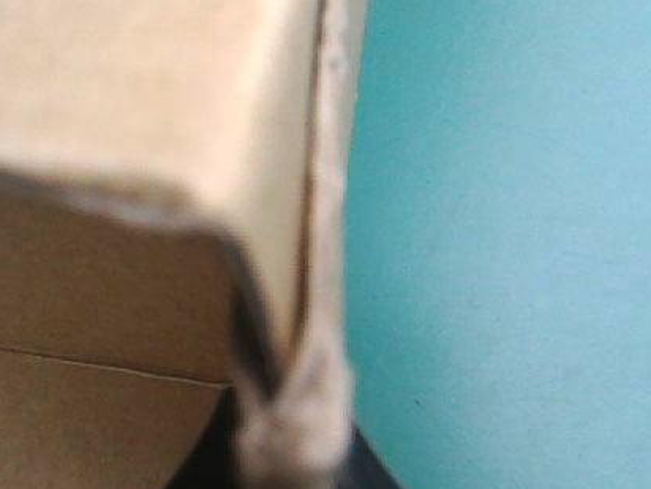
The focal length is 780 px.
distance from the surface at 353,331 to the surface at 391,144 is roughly 0.066 m
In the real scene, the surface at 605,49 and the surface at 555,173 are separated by 0.047 m, point to point.
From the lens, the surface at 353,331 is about 0.246 m away.
